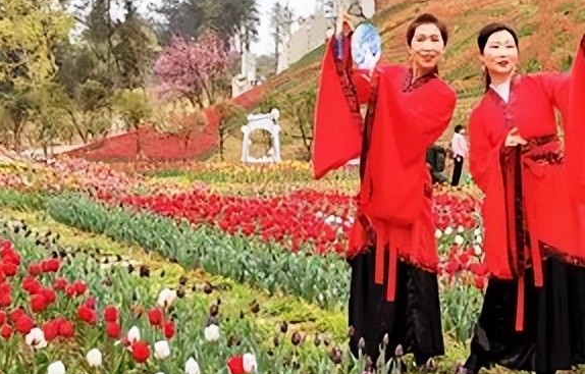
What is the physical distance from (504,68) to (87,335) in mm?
2283

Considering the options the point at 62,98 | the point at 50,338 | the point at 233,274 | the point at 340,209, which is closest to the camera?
the point at 50,338

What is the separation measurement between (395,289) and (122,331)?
4.51 ft

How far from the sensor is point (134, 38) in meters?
42.8

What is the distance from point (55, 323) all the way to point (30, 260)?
2.54 m

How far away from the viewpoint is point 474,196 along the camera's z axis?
14027 mm

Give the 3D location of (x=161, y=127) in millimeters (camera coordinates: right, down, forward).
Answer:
(-4535, -2043, 33840)

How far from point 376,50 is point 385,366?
10591 mm

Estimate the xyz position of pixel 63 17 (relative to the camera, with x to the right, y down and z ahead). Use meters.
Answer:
(-10.64, -7.87, 45.44)

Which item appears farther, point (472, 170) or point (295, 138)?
point (295, 138)

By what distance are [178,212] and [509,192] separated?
6.76m

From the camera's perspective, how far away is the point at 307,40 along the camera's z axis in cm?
5243

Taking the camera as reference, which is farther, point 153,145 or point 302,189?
point 153,145

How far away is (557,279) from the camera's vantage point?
15.3 ft

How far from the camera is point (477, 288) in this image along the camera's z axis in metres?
6.48

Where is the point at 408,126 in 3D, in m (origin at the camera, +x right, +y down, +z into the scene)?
(0.53, -0.28, 4.60)

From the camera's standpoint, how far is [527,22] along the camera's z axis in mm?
38917

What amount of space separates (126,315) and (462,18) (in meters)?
39.0

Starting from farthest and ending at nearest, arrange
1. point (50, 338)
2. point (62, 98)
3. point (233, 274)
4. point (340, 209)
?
point (62, 98)
point (340, 209)
point (233, 274)
point (50, 338)

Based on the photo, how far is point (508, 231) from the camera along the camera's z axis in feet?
15.4

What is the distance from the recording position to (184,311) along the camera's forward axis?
4.77 m

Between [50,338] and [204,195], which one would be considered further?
[204,195]

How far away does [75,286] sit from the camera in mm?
4529
